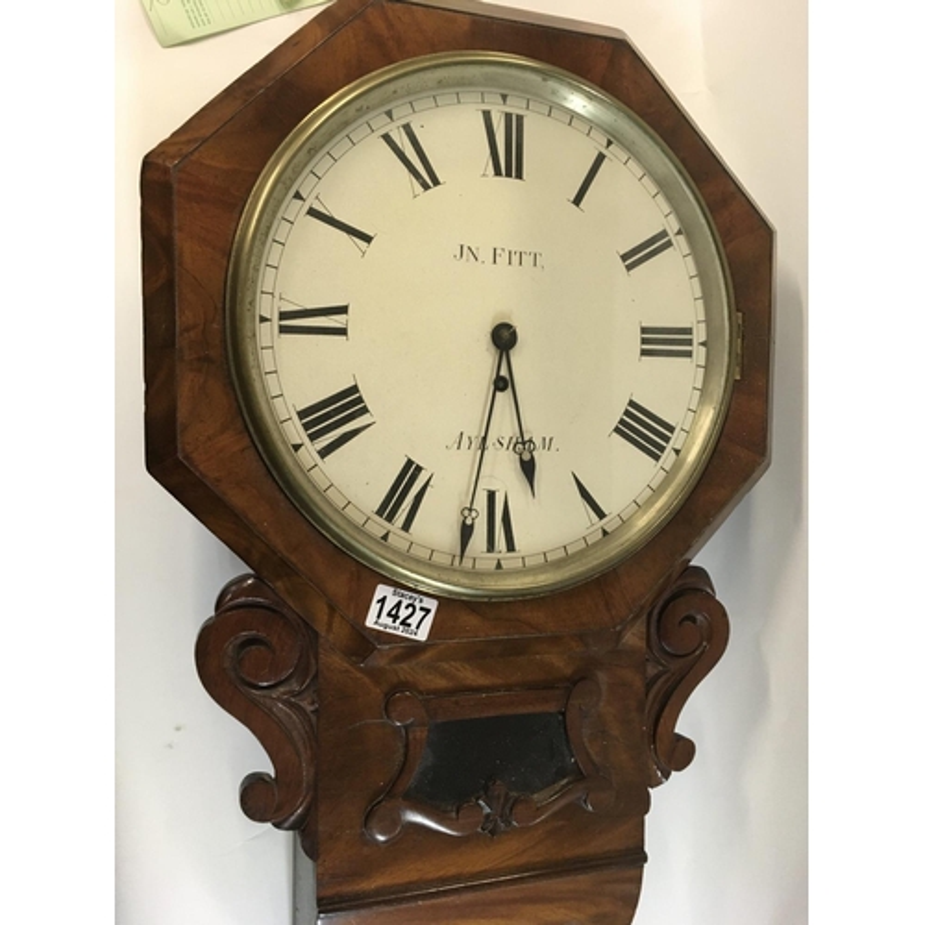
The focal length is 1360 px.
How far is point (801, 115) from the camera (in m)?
0.94
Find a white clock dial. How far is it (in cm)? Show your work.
Pixel: (481, 328)
Endpoints: (404, 65), (555, 587)
Span in the image = √((555 - 404)² + (587 - 65)²) = 543 px
Physical span ≈ 33.5 cm
Distance from the camera = focal length × physical span / span in the image = 1360 × 33.5 / 543 = 83.9 cm
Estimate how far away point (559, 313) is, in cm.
86.3
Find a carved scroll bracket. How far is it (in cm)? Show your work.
Pixel: (267, 694)
Endpoints: (241, 579), (308, 853)
Span in the image = √((308 - 241)² + (853 - 579)²) = 282 px
Physical span ≈ 17.0 cm
Distance from the camera = focal length × physical span / span in the image = 1360 × 17.0 / 282 = 82.0 cm
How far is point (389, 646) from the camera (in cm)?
82.9
